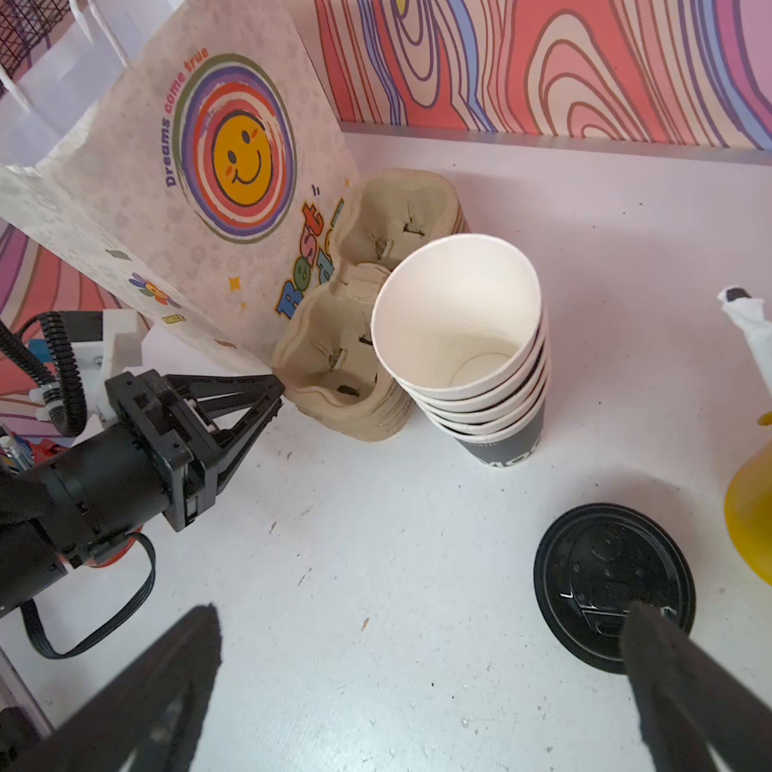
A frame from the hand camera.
**Question:** Does the left side of the frame lie nearer to the black lid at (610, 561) than the right side does?
1) yes 2) no
**Answer:** 2)

**Question:** Which side, right or left, should the arm veer to avoid clipping the black lid?
1) left 2) right
**Answer:** 1)

**Question:** The white paper bag at (185, 188) would linger in the frame longest under a pan in which direction, left or right?
1) left 2) right
**Answer:** 1)

